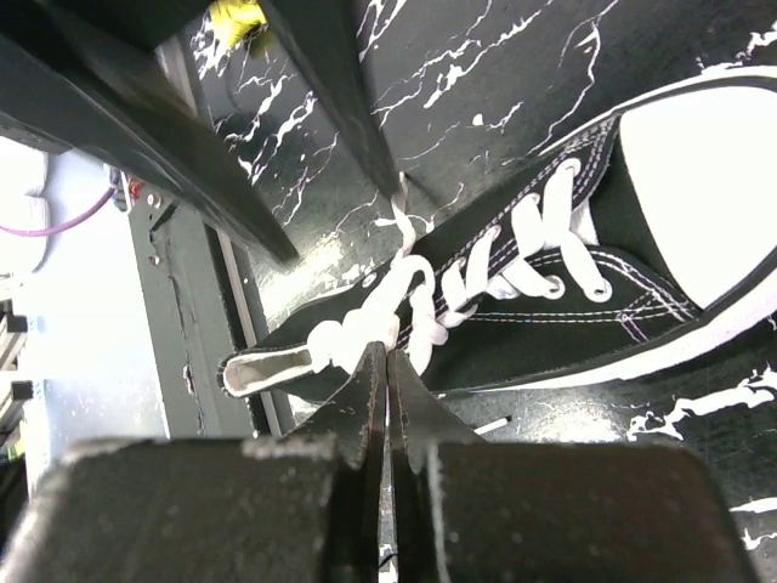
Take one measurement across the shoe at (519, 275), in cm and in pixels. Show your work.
True span ≈ 8.2 cm
Opposite edges: (485, 194), (565, 385)
Span in pixels = √((565 − 485)² + (385 − 194)²) = 207 px
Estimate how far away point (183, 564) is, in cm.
2.9
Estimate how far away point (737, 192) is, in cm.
13.3
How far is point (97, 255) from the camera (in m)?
0.541
